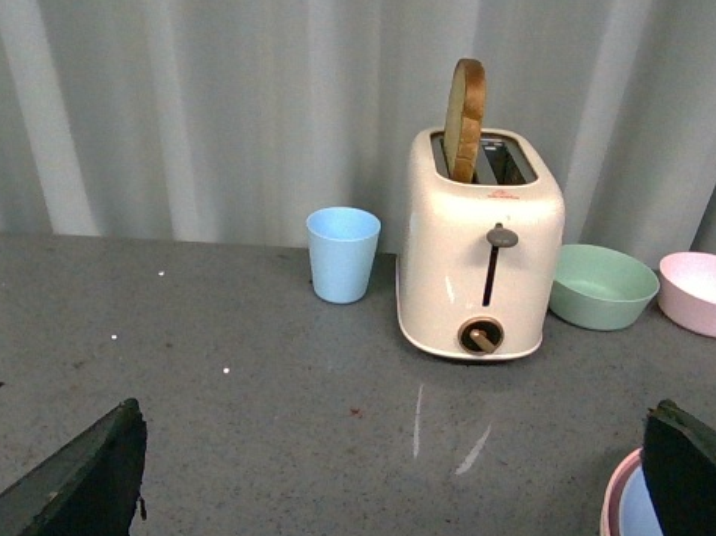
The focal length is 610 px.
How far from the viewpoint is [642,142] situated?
672mm

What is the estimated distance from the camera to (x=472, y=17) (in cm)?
60.1

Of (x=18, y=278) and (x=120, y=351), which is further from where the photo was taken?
(x=18, y=278)

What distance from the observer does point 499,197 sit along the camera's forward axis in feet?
1.584

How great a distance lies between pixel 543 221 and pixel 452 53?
22.9 centimetres

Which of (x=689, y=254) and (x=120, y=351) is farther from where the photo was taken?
(x=689, y=254)

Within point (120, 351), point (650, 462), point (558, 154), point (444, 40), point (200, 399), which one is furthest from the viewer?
point (558, 154)

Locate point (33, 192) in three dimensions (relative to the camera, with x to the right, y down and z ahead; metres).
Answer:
(-0.397, -0.092, 0.726)

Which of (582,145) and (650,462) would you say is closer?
(650,462)

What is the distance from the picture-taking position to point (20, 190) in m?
0.731

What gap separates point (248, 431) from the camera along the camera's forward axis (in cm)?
46.6

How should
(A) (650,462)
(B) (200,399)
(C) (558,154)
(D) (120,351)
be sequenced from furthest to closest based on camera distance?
1. (C) (558,154)
2. (D) (120,351)
3. (B) (200,399)
4. (A) (650,462)

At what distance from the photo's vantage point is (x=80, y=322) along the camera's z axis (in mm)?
581

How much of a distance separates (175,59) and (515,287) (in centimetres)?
41.4

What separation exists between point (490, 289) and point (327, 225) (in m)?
0.224

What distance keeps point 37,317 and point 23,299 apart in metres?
0.042

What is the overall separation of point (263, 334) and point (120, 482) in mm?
499

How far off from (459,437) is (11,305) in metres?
0.464

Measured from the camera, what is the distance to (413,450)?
1.509 feet

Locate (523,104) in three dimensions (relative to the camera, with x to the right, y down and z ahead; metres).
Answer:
(0.178, -0.175, 0.664)

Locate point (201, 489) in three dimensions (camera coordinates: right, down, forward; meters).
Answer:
(-0.110, 0.156, 0.413)

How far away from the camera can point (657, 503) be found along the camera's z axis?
93mm

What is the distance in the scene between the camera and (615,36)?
0.601m
